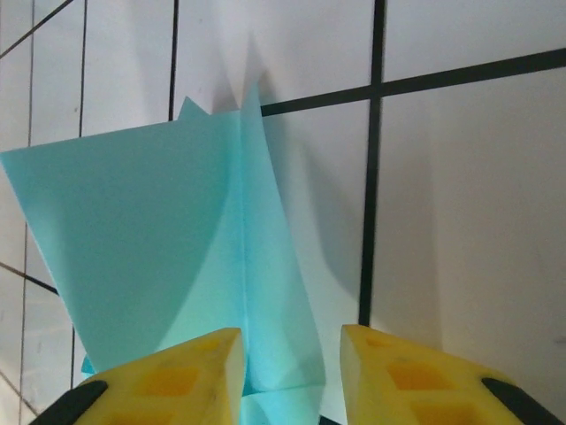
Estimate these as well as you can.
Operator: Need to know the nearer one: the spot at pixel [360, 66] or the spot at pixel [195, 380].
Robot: The spot at pixel [195, 380].
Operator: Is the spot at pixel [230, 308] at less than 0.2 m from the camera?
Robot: Yes.
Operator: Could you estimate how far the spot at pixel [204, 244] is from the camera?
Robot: Roughly 0.124 m.
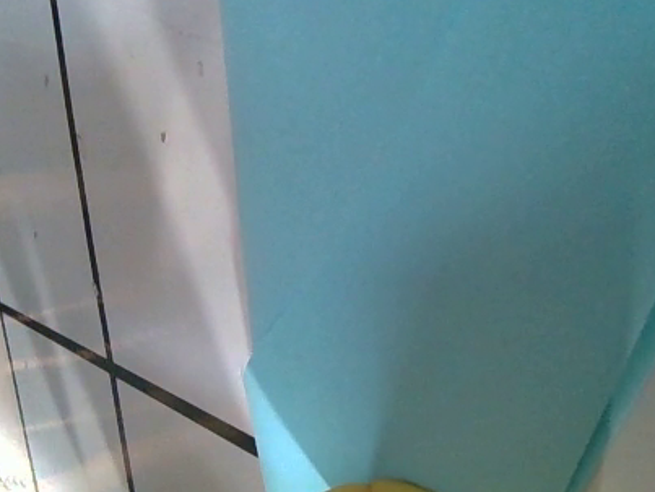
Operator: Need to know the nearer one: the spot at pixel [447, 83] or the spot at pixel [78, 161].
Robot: The spot at pixel [447, 83].
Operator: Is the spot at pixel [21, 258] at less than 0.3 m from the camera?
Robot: Yes.
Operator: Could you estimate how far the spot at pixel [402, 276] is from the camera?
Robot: Roughly 0.082 m.
